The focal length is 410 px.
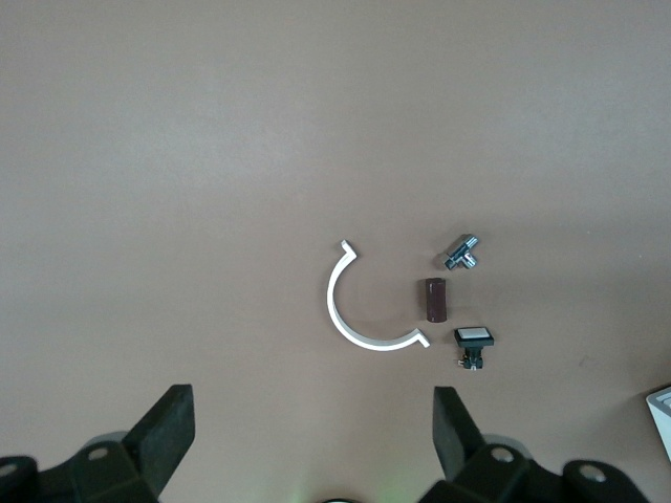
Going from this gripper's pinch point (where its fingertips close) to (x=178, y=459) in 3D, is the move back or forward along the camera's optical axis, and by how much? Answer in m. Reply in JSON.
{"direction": "back", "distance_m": 0.028}

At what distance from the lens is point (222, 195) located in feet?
1.944

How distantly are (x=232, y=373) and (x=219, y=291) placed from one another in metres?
0.135

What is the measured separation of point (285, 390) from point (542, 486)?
22.98 inches

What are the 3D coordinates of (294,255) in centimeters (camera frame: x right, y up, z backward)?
(-6.6, 0.1, -60.5)

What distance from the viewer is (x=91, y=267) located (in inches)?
24.39

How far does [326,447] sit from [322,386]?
110mm

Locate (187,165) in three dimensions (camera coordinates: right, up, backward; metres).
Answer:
(-0.219, 0.132, -0.586)

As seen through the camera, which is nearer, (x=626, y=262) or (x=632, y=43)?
(x=632, y=43)

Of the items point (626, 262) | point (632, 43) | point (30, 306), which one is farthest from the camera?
point (30, 306)

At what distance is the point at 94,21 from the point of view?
55.4 cm

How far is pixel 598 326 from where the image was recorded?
0.609 metres

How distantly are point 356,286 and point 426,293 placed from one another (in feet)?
0.341

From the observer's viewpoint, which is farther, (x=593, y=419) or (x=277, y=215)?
(x=593, y=419)

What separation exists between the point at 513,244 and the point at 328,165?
29.2 centimetres

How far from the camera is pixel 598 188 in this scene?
572mm

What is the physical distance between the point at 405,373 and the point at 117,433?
0.463 meters

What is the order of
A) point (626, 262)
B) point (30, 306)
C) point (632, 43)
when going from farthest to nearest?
point (30, 306) → point (626, 262) → point (632, 43)

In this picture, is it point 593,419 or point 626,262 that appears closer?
point 626,262

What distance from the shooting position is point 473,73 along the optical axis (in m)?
0.550

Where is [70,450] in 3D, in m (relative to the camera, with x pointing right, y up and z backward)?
(-0.451, -0.327, -0.678)

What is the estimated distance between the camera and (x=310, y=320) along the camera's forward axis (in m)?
0.622

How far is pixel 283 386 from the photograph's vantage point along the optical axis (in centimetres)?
64.4

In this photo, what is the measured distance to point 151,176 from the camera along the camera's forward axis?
0.591 m

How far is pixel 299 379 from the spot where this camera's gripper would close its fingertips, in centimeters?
49.8

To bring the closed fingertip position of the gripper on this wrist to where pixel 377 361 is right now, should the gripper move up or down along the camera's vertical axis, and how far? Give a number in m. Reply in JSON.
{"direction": "down", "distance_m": 0.101}

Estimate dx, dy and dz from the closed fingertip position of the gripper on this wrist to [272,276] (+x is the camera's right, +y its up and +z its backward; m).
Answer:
(-0.090, 0.032, -0.448)
